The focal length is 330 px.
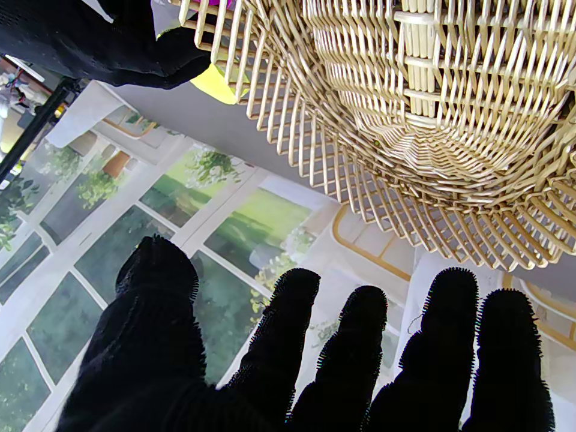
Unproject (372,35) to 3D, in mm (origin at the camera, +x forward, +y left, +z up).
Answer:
(193, -50, 106)

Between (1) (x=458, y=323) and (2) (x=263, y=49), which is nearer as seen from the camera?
(1) (x=458, y=323)

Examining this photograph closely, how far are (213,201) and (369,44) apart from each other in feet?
1.882

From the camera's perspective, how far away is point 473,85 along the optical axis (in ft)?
0.587

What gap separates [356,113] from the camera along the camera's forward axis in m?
0.273

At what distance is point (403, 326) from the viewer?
18.69 inches

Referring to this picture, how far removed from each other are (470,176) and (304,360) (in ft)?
1.255

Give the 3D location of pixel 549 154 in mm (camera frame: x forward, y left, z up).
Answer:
(169, -143, 34)

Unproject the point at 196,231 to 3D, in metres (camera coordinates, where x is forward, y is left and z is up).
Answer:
(0.700, 0.188, -0.033)

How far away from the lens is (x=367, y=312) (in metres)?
0.115

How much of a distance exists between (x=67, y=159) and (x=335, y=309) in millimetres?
879

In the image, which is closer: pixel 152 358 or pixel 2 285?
pixel 152 358

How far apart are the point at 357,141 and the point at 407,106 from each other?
0.076 m

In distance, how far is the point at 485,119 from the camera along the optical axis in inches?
7.60

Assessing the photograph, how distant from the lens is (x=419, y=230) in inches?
11.41

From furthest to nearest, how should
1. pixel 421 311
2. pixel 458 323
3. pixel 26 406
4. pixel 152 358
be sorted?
pixel 26 406, pixel 421 311, pixel 458 323, pixel 152 358

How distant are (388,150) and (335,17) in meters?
0.127

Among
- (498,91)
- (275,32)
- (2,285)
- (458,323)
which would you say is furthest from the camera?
(2,285)

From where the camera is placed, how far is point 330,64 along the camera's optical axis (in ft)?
0.777

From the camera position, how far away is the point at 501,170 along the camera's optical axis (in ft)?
0.728

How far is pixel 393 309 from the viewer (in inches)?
19.23

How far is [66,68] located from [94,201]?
0.703 m

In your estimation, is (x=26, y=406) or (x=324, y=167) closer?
(x=324, y=167)
